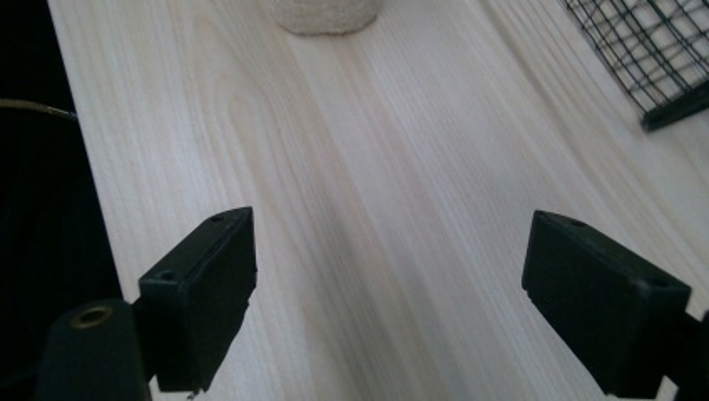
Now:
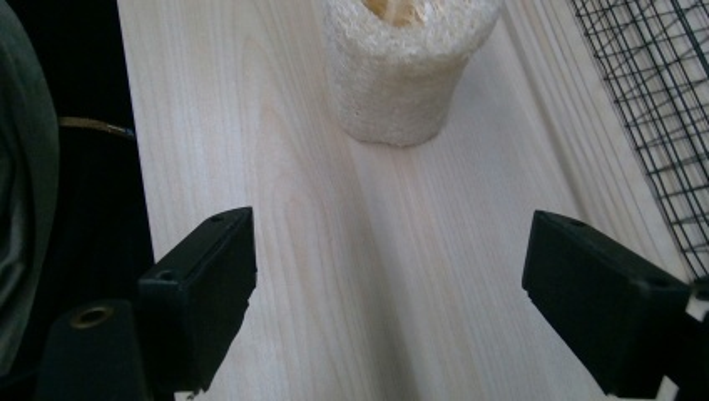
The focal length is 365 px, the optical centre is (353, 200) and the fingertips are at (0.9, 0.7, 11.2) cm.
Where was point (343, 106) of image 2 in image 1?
[276, 1]
